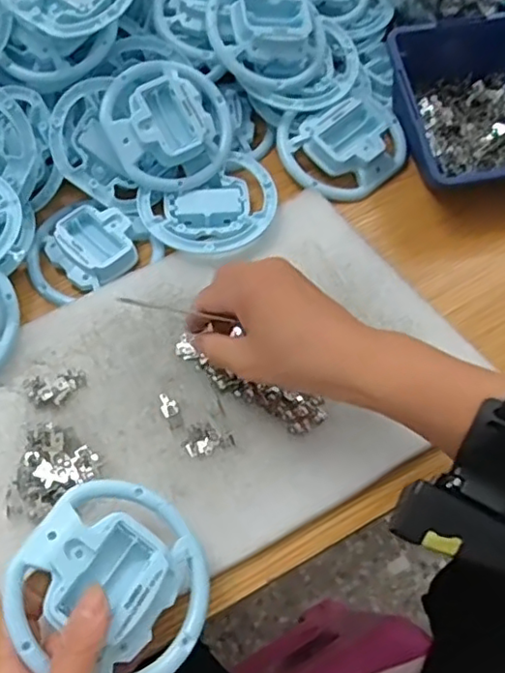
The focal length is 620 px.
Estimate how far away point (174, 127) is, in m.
0.47
